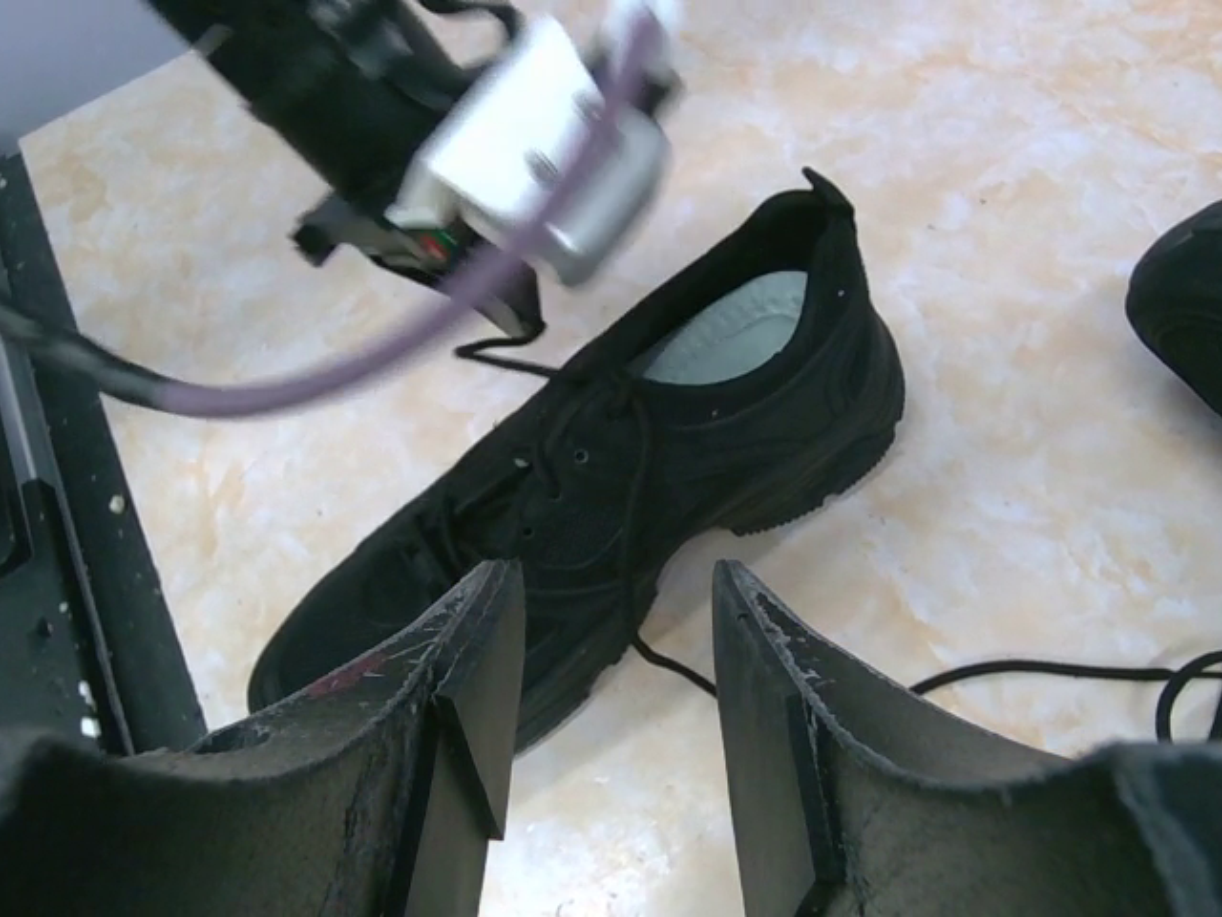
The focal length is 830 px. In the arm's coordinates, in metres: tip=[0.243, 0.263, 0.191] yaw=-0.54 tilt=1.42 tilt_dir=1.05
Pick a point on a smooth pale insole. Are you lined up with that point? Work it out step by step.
Smooth pale insole: at (726, 342)
Spot straight below the gripper: (688, 774)
Error right in the picture ~ 0.025 m
Error up in the picture ~ 0.142 m
Picture right, in the arm's axes = (cos(yaw), sin(yaw)) = (cos(-0.54), sin(-0.54)) = (0.858, -0.514)
Picture up, in the arm's axes = (-sin(yaw), cos(yaw)) = (0.514, 0.858)
Move = error right * picture right + error up * picture up = 0.025 * (0.858, -0.514) + 0.142 * (0.514, 0.858) = (0.094, 0.109) m
Target = tip + move = (0.243, 0.263) + (0.094, 0.109) = (0.337, 0.372) m
Length of the move = sqrt(0.094**2 + 0.109**2) = 0.144 m
Lined up (within 0.02 m)? 0.144 >= 0.02, so no
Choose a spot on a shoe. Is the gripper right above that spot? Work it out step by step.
Shoe: at (715, 419)
Spot straight below the gripper: (688, 774)
Error right in the picture ~ 0.019 m
Error up in the picture ~ 0.091 m
Picture right, in the arm's axes = (cos(yaw), sin(yaw)) = (cos(-0.54), sin(-0.54)) = (0.858, -0.514)
Picture up, in the arm's axes = (-sin(yaw), cos(yaw)) = (0.514, 0.858)
Move = error right * picture right + error up * picture up = 0.019 * (0.858, -0.514) + 0.091 * (0.514, 0.858) = (0.063, 0.068) m
Target = tip + move = (0.243, 0.263) + (0.063, 0.068) = (0.306, 0.331) m
Length of the move = sqrt(0.063**2 + 0.068**2) = 0.093 m
Lined up (within 0.02 m)? 0.093 >= 0.02, so no
